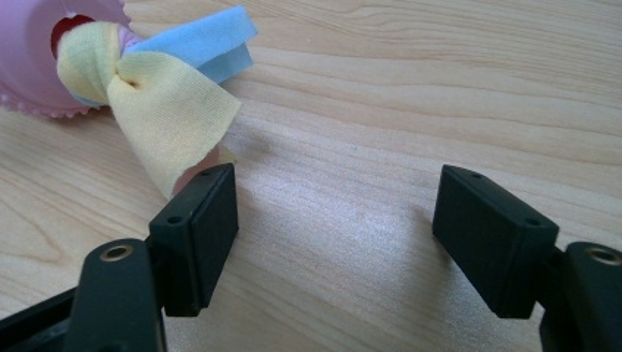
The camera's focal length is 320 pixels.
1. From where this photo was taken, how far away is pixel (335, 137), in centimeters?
Its depth is about 12.2 centimeters.
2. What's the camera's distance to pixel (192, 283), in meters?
That's 0.064 meters.
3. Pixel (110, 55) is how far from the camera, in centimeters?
I'd say 9.3 centimeters.
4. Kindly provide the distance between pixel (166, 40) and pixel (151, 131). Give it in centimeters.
Around 2.7 centimeters.
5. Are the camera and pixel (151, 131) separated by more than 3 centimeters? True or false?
true
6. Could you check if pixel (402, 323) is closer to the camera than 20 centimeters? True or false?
true
